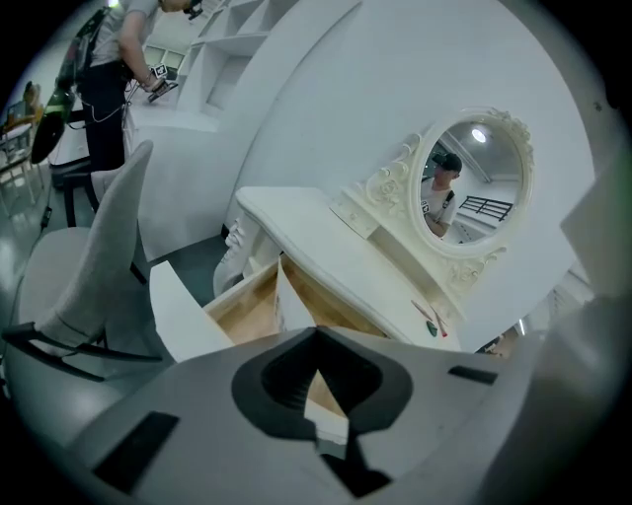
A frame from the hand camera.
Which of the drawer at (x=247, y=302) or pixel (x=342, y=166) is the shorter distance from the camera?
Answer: the drawer at (x=247, y=302)
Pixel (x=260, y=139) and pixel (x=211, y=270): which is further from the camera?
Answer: pixel (x=211, y=270)
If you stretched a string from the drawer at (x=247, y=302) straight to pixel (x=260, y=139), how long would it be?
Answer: 86.9 centimeters
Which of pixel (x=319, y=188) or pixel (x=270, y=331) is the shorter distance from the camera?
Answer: pixel (x=270, y=331)
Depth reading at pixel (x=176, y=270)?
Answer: 71.2 centimeters
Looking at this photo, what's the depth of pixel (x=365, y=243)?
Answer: 49.8 centimeters
